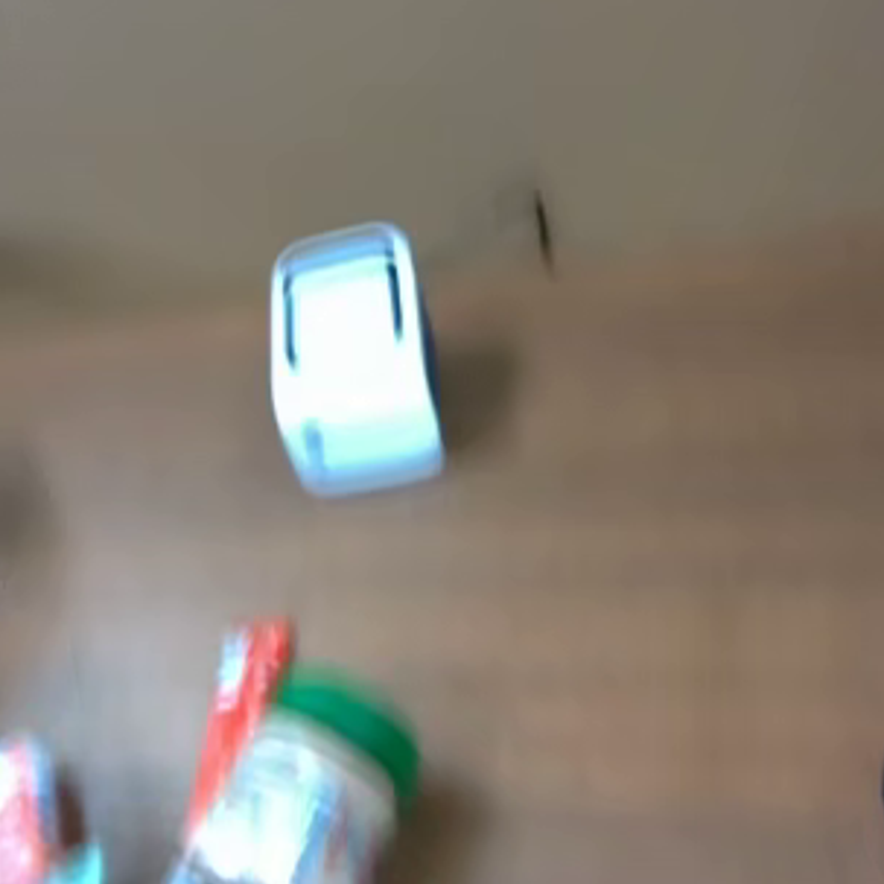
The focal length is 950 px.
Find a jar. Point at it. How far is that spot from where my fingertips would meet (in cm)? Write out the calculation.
Where the fingertips would meet: pixel (429, 733), depth ≈ 9.5 cm
Jar: pixel (287, 841), depth ≈ 32.6 cm
Ahead = object depth − fingertip depth = 32.6 − 9.5 = 23.1 cm
Right of the fingertips ≈ -5.0 cm
Down from the fingertips ≈ 12.3 cm
Distance = √(ahead² + right² + down²) = √(23.1² + (-5.0)² + 12.3²) = 26.6 cm
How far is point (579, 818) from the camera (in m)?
0.374
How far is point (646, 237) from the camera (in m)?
0.647
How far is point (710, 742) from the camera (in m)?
0.384
